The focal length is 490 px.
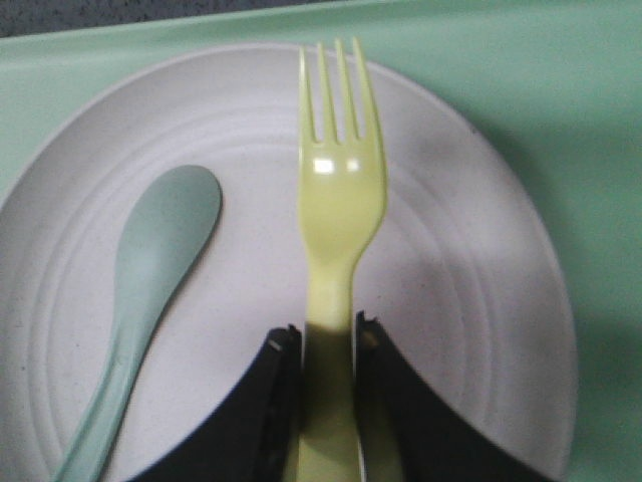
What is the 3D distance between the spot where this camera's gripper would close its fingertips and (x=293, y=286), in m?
0.084

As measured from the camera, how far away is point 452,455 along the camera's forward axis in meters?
0.065

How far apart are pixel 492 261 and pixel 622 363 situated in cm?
5.7

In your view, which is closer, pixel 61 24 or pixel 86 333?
pixel 86 333

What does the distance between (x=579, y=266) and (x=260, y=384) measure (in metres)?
0.145

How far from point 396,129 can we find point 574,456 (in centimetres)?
13.3

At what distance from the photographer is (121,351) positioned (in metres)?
0.201

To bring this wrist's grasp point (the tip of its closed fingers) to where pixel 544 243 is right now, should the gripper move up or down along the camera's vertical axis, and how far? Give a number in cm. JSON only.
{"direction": "up", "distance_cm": 2.7}

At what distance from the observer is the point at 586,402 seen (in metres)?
0.176

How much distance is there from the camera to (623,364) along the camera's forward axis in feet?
0.577

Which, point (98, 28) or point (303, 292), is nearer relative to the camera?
point (303, 292)

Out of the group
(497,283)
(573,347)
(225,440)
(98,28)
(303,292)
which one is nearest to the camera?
(225,440)

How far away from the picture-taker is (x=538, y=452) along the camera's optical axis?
15.8 cm

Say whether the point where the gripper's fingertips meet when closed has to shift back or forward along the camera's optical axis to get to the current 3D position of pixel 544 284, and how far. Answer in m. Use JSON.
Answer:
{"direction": "forward", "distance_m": 0.045}

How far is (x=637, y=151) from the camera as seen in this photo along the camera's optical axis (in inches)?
7.32

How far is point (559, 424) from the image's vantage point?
0.155 metres

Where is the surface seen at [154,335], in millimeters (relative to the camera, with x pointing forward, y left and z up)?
(204, 67, -44)

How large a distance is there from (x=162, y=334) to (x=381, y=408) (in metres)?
0.145

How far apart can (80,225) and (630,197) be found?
8.59 inches

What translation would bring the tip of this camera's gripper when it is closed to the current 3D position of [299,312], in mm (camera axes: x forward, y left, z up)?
(81, 10, -1)

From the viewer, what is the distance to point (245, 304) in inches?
7.93

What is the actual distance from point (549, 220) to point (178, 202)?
0.472ft

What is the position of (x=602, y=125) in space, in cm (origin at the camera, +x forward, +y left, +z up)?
(19.0, -10.8, 4.0)

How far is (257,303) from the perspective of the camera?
201 millimetres

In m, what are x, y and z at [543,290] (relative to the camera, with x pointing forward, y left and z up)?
(0.162, -0.073, -0.020)

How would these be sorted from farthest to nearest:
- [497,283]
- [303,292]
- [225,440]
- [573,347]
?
1. [303,292]
2. [497,283]
3. [573,347]
4. [225,440]
